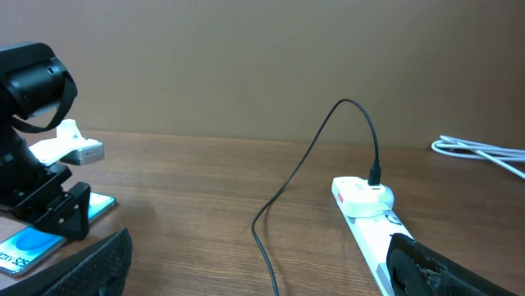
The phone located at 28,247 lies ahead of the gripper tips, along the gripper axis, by 17.1 centimeters.
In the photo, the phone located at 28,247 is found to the left of the gripper.
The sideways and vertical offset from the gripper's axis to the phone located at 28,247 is 28.7 centimeters to the left and 17.6 centimeters down.
